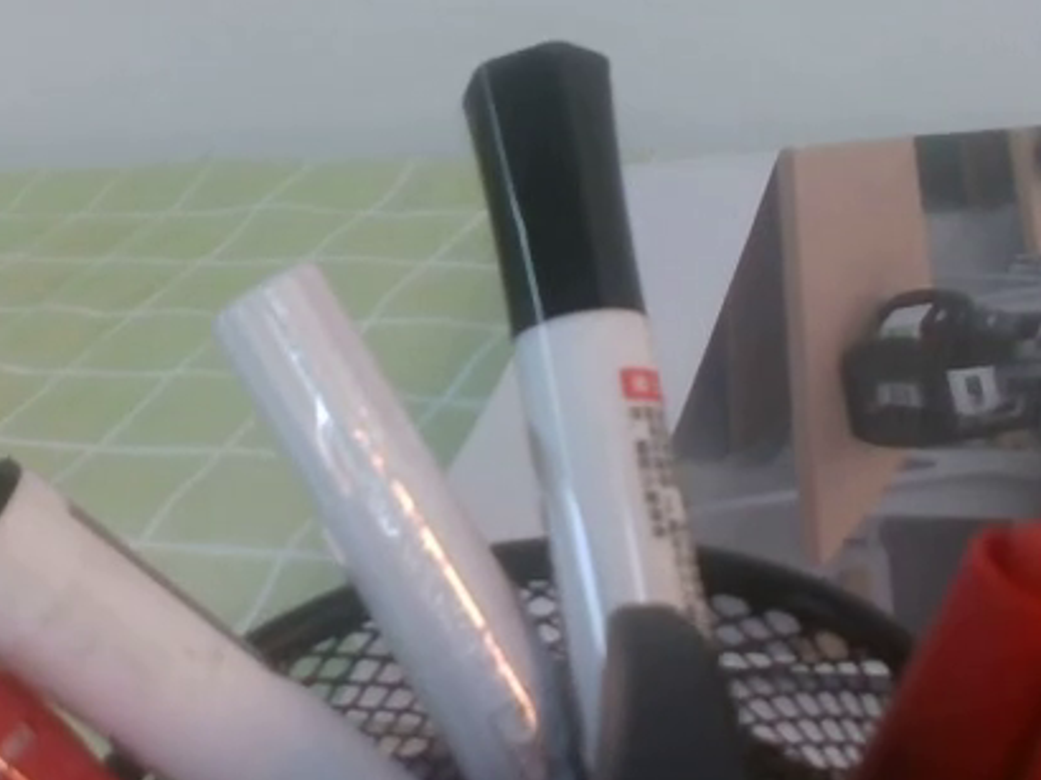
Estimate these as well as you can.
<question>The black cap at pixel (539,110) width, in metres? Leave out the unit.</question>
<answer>0.014</answer>
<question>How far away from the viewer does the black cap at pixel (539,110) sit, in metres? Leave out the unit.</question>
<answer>0.155</answer>
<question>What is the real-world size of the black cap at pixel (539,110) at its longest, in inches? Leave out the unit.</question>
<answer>1.1</answer>
